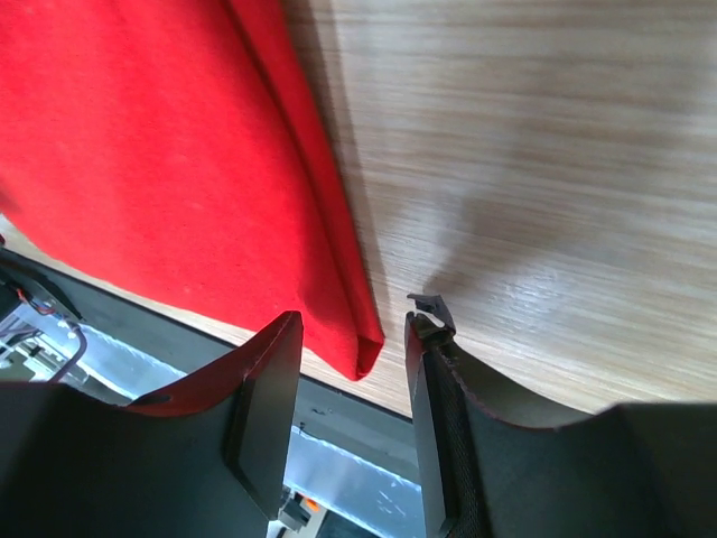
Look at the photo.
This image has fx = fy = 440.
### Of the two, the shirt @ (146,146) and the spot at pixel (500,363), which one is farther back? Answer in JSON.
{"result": "spot at pixel (500,363)"}

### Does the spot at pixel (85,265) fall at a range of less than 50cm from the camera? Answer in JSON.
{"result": true}

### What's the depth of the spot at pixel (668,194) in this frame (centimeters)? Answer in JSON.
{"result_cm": 8.3}

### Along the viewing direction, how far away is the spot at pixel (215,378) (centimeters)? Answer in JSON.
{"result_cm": 8.8}

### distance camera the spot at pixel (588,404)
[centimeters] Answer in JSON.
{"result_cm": 14.8}

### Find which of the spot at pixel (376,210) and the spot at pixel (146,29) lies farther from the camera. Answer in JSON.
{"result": "spot at pixel (376,210)"}

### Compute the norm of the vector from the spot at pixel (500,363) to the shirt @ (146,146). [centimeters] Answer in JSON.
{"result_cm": 13.5}

